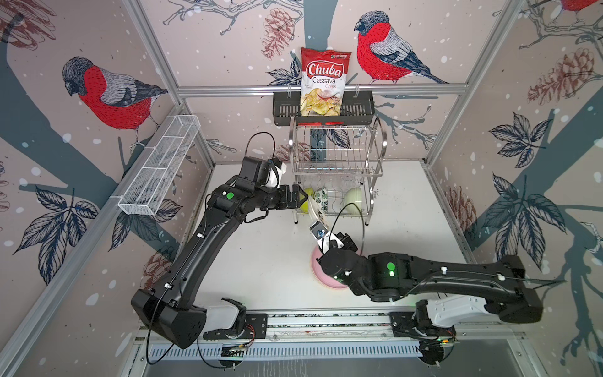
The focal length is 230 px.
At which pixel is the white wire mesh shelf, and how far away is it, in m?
(149, 181), 0.748 m
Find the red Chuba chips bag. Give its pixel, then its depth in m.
(325, 73), 0.844 m
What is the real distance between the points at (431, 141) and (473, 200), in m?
0.376
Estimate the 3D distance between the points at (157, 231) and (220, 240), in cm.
55.9
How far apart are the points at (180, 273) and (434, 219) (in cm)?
99.5
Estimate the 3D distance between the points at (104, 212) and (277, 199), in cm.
46.2
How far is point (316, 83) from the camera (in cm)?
85.5
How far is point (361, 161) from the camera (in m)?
1.060
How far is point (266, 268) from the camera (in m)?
0.900
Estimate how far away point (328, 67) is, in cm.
83.6
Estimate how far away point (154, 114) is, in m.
0.846
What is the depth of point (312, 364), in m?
0.685
